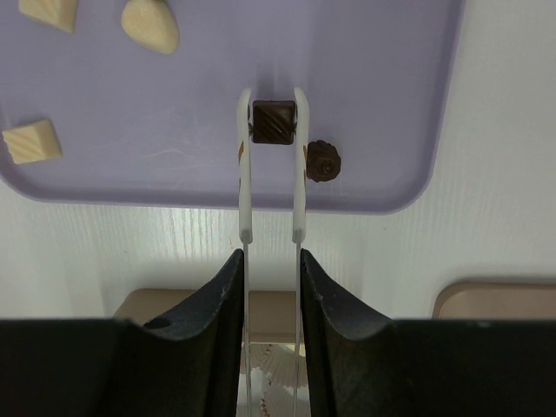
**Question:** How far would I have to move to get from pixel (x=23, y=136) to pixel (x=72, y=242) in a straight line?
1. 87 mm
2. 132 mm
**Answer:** 1. 87 mm

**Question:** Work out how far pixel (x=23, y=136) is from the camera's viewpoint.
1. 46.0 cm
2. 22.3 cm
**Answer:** 2. 22.3 cm

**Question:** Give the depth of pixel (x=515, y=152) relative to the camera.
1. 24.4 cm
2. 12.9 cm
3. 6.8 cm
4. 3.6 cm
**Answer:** 1. 24.4 cm

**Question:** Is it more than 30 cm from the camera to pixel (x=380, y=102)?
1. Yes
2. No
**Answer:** 2. No

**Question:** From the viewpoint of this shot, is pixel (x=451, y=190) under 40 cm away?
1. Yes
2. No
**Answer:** 1. Yes

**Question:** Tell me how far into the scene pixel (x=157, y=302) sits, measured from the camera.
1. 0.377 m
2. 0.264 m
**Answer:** 2. 0.264 m

